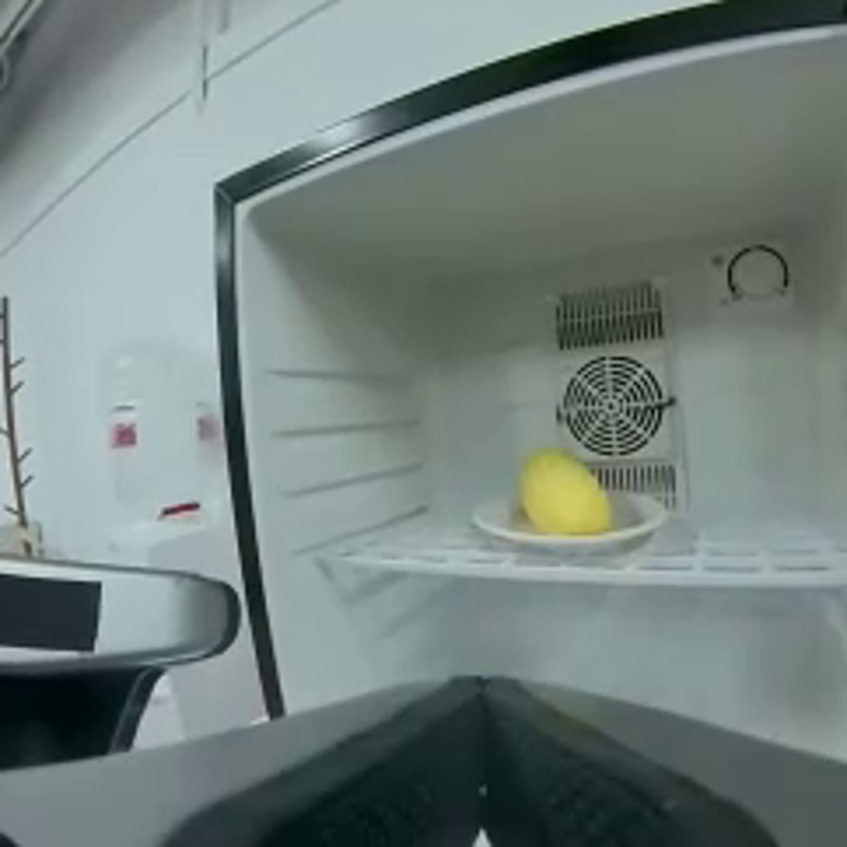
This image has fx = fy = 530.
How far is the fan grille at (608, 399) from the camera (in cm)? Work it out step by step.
True span ≈ 8.1 cm
Edges: (578, 370), (650, 441)
Apparent span = √((650 − 578)² + (441 − 370)²) = 101 px
Distance = focal length × true span / apparent span = 530 × 8.1 / 101 = 42.5 cm
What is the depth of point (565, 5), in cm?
86.6
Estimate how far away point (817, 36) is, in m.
0.169
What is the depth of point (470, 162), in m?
0.277
